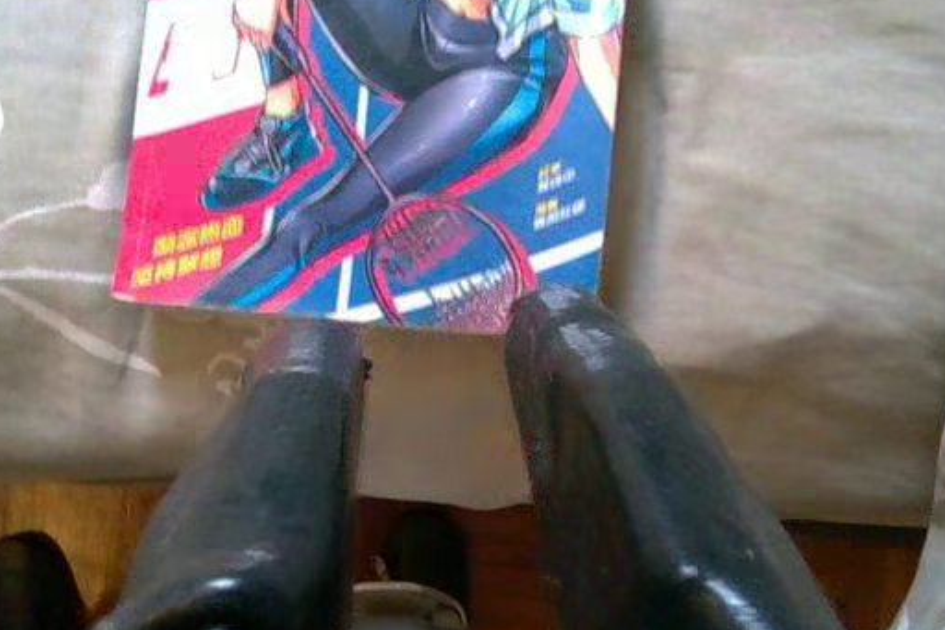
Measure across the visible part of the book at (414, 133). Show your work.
True size: about 14.3 cm
Endpoints: (135, 109), (612, 150)
Apparent size = sqrt((612 - 135)^2 + (150 - 109)^2) = 479 px
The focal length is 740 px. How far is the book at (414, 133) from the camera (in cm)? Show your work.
Depth = focal length * true size / apparent size = 740 * 14.3 / 479 = 22.1 cm
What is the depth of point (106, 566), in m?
0.70
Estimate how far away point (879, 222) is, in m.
0.22
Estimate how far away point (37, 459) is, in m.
0.25
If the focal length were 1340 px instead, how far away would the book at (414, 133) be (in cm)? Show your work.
Depth = focal length * true size / apparent size = 1340 * 14.3 / 479 = 40.0 cm
